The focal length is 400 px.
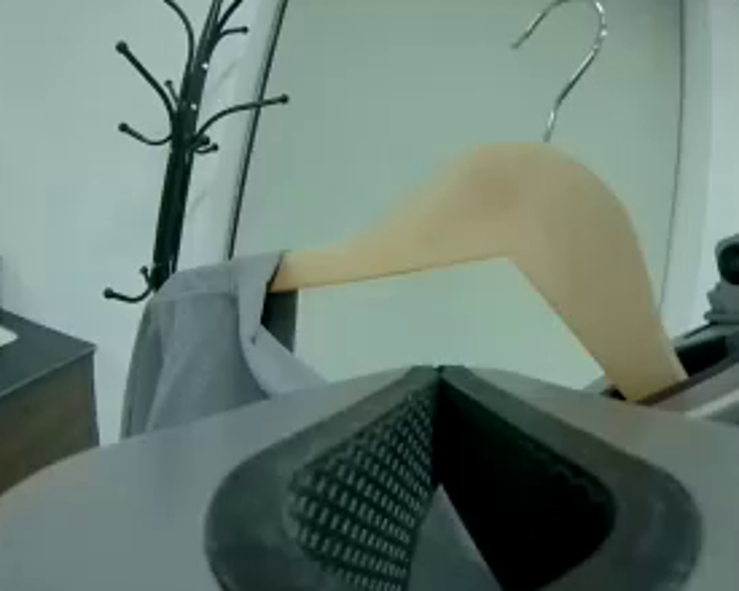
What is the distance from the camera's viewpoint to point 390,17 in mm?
1172

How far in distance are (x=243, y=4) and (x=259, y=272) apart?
46.46 inches

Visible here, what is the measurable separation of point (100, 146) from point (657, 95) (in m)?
1.98

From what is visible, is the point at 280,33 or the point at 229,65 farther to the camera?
the point at 280,33

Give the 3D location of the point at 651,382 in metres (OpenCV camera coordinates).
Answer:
(0.090, 0.034, 0.117)

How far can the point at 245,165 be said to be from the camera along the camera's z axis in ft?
4.23

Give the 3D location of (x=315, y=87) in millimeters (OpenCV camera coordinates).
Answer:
(-198, -680, 1233)

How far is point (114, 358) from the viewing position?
1215 mm

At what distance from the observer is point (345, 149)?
4.184ft

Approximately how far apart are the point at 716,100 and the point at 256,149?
5.539 feet

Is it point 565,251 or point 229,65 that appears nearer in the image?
point 565,251

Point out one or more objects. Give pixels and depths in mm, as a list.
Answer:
- rack (186, 119): 780 mm

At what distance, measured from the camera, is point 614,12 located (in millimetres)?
1129

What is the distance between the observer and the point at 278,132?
1266mm

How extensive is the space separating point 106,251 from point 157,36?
26.08 inches

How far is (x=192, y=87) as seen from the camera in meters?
0.76

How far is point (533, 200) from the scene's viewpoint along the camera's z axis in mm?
135

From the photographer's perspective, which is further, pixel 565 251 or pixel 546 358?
pixel 546 358
